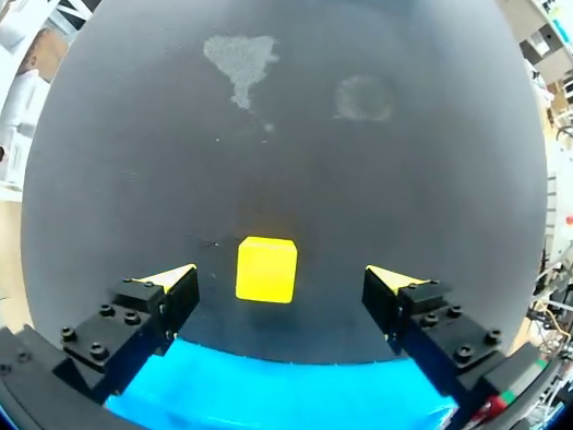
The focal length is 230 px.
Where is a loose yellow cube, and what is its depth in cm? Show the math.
Position in the image: (266, 271)
Endpoints: (236, 267), (296, 272)
Size in pixels = sqrt((296 - 236)^2 + (272 - 267)^2) = 60 px
True size: about 3.1 cm
Distance from the camera = focal length * true size / size in pixels = 230 * 3.1 / 60 = 11.9 cm
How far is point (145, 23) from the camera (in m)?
0.160
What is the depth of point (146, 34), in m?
0.159
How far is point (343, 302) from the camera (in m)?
0.139
